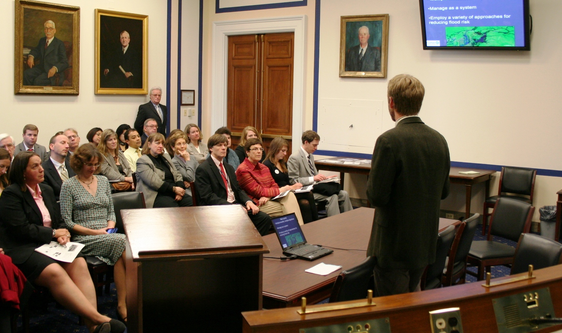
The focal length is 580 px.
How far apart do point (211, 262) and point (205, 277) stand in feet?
0.23

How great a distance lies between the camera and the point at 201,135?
7.52 meters

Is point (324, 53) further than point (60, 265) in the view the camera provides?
Yes

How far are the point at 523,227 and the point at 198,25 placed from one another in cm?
631

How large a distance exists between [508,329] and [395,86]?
4.32 feet

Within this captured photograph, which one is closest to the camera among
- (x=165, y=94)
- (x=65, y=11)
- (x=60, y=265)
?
(x=60, y=265)

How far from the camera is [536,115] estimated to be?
22.2 ft

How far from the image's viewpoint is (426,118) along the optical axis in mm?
7440

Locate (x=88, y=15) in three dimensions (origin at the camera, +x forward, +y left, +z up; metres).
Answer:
(7.77, 2.59, 2.02)

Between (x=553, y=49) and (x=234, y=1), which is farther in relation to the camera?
(x=234, y=1)

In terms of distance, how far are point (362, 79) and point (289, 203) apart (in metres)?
2.87

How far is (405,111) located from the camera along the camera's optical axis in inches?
103

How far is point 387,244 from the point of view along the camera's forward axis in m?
2.65

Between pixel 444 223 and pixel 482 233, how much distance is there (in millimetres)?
2694

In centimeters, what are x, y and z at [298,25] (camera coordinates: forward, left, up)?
(836, -26, 204)

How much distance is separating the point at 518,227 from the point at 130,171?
392 centimetres

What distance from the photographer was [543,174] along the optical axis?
6.77 meters

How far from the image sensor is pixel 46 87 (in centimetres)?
737

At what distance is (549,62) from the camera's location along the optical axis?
21.7 ft

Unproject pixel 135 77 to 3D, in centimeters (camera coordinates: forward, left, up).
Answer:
(838, 211, 129)

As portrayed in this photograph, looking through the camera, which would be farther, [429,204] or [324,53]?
[324,53]

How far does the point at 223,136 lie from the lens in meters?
5.36

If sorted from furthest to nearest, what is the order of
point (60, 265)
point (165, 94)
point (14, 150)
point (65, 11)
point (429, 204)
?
point (165, 94) → point (65, 11) → point (14, 150) → point (60, 265) → point (429, 204)
